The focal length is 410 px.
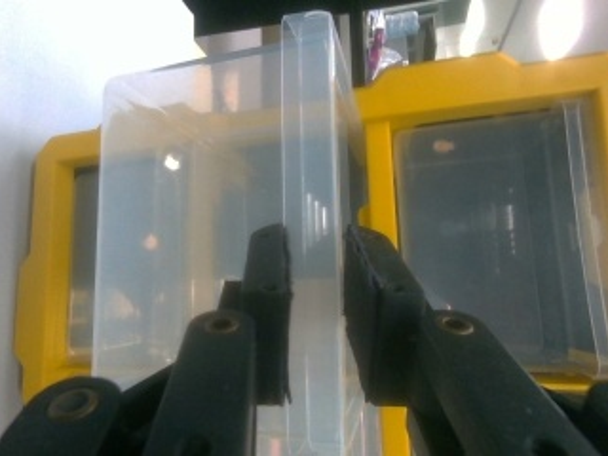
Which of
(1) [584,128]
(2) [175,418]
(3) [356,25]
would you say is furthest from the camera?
(3) [356,25]

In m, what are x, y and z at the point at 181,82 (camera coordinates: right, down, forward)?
(-0.040, -0.047, 0.131)

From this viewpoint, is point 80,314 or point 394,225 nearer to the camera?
point 394,225

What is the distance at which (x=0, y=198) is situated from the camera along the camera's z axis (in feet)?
0.742

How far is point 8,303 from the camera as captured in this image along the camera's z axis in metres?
0.226

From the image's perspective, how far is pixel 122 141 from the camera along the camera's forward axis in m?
0.131

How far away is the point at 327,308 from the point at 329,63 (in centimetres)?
5.3

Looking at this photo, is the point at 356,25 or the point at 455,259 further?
the point at 356,25

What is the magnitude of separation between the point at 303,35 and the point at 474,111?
12.7cm

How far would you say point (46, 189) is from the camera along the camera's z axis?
0.774 feet

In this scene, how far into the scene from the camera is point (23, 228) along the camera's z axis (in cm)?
23.9

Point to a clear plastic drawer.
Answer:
[219,236]

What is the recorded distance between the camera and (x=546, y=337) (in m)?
0.183

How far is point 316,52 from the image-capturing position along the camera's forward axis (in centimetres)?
9.1

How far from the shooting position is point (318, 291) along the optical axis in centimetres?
8.4

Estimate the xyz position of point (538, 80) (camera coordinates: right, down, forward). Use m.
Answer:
(0.100, -0.063, 0.181)

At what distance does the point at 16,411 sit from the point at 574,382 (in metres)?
0.283

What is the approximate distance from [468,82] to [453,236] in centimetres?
6.9
